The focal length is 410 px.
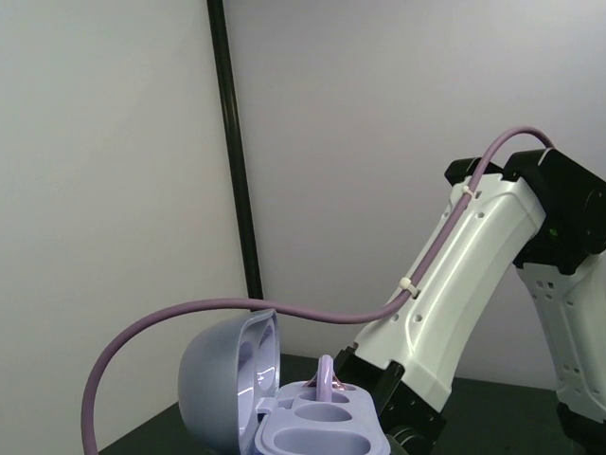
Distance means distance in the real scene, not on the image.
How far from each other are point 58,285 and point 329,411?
74.9cm

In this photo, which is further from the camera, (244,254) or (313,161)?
(244,254)

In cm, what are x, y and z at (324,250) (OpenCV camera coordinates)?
(5.3, 5.6, 100.1)

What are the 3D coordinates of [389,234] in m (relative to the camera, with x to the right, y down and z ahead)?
(0.192, 0.016, 0.903)

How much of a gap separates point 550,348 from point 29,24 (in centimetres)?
87.9

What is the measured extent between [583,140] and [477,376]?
500mm

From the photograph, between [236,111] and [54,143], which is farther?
[236,111]

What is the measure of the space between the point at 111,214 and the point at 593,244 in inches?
30.07

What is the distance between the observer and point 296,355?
1.046 m

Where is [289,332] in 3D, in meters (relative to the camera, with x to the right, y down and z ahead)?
(-0.036, 0.280, 1.102)

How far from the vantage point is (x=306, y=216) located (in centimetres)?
101.2

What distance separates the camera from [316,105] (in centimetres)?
94.8

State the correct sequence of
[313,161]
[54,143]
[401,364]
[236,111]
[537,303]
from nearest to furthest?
[401,364] → [537,303] → [54,143] → [313,161] → [236,111]

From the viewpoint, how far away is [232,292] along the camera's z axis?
3.506ft

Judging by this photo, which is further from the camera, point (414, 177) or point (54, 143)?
point (414, 177)

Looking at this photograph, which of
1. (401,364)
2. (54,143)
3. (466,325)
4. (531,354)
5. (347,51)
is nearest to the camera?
(401,364)

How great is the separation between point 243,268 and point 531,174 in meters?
0.878

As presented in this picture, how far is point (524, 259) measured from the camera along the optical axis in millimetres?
383

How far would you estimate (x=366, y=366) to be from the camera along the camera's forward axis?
0.273 m

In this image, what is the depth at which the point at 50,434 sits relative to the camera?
0.693 m

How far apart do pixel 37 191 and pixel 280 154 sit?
0.520 meters

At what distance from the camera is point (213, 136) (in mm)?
1026

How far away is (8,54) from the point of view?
655mm
